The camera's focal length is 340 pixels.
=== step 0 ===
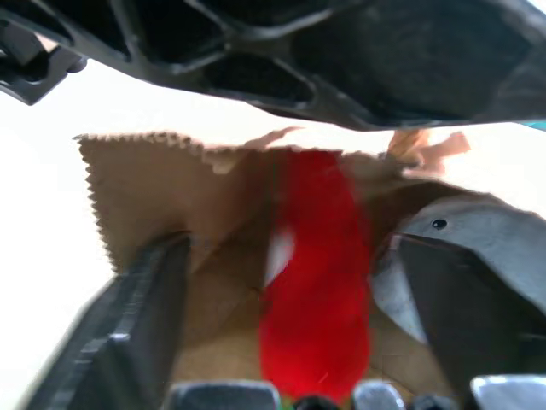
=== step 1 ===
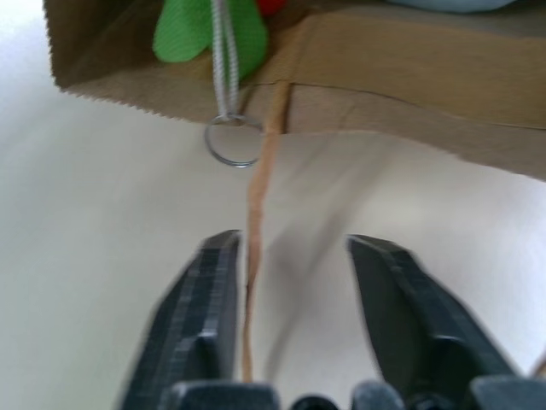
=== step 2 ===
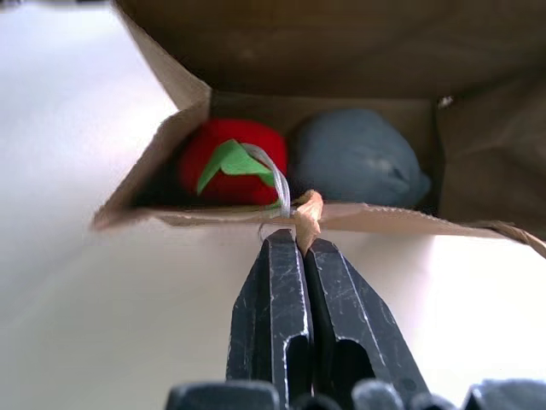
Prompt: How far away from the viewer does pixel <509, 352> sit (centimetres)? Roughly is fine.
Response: 19

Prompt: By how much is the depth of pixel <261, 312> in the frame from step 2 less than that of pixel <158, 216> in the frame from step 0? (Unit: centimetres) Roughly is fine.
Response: 2

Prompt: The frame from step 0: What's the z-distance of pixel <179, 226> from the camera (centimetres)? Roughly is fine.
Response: 10

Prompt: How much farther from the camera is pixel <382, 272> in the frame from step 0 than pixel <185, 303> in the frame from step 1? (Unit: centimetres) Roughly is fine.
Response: 4

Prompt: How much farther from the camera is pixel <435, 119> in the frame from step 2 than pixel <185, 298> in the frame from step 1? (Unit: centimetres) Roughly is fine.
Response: 15

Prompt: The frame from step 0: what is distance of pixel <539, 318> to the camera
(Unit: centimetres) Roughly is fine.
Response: 6

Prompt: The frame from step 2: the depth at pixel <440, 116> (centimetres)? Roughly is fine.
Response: 22

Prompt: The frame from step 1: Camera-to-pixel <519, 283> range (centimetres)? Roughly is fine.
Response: 12

